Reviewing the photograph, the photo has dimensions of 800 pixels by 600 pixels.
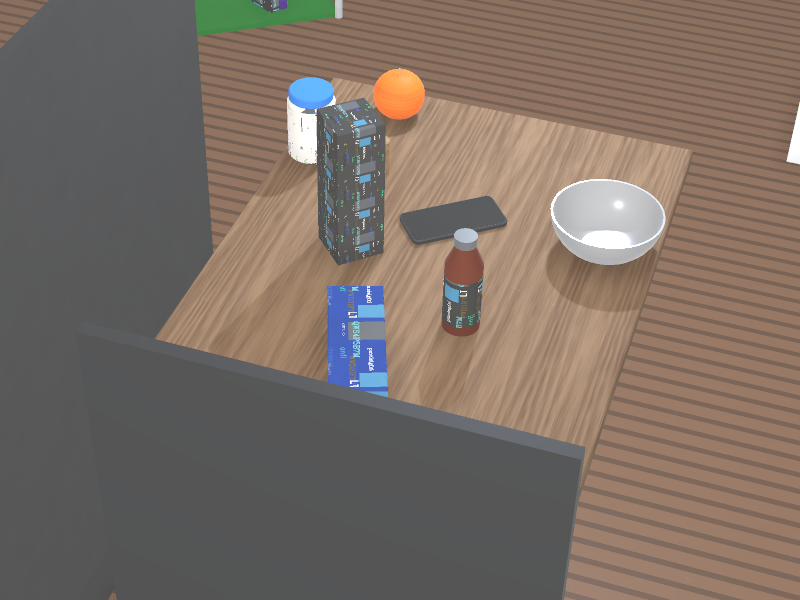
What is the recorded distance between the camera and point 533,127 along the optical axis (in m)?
2.401

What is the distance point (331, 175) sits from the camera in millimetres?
2058

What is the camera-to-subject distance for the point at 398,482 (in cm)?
178.7

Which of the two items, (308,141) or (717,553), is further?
(717,553)

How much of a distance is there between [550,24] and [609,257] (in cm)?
227.2

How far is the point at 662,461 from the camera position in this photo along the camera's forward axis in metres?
3.015

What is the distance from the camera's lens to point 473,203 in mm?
2237

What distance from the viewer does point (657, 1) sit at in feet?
14.309

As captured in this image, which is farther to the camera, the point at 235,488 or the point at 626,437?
the point at 626,437

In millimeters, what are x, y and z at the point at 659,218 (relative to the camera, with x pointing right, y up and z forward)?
(360, 113, 2155)

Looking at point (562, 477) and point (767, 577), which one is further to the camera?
point (767, 577)

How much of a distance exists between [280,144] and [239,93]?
251 mm

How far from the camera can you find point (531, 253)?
7.105 ft

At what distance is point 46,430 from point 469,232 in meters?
0.778

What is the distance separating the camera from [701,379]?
3.193m

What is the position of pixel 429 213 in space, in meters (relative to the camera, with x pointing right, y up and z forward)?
(0.042, 0.123, 2.216)

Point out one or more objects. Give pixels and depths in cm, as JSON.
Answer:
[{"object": "bottle", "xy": [462, 285], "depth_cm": 197.4}, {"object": "jar", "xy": [304, 116], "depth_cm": 225.2}]

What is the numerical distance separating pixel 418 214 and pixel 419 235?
0.048 meters
